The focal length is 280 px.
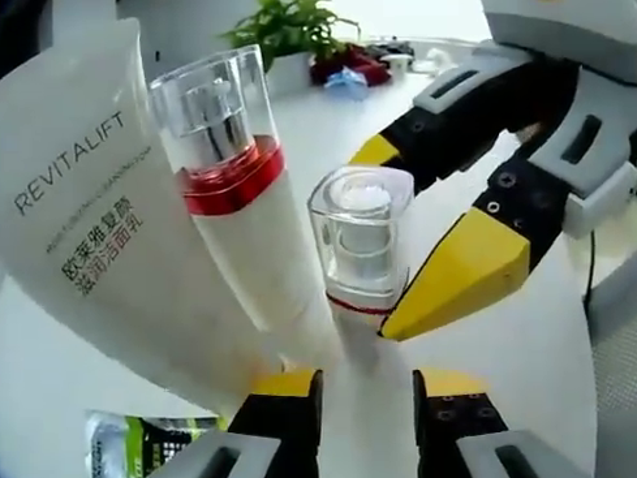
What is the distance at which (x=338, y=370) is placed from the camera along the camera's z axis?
156 millimetres

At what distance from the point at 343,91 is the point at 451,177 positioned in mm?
426

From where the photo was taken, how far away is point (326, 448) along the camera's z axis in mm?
120

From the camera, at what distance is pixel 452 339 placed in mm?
155

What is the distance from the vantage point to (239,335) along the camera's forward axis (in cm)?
9.4

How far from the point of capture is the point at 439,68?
39.51 inches

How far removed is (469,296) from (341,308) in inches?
1.74

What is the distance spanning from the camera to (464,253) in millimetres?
68

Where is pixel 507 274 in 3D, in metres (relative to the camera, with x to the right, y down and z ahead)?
(0.052, 0.009, 0.063)

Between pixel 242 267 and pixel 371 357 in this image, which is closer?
pixel 242 267

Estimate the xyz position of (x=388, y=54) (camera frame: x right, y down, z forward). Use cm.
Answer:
(27.7, -83.0, 99.7)

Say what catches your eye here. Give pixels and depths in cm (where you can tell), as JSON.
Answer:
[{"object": "white desk", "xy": [528, 362], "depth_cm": 12.6}, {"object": "white squeeze tube lettered REVITALIFT", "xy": [78, 232]}]

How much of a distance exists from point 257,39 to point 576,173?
84.8 cm

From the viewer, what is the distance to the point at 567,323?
5.28 inches

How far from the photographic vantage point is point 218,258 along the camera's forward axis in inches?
3.75

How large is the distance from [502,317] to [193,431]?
0.739ft

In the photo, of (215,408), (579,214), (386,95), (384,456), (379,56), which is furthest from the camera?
(379,56)

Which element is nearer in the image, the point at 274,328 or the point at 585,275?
the point at 274,328
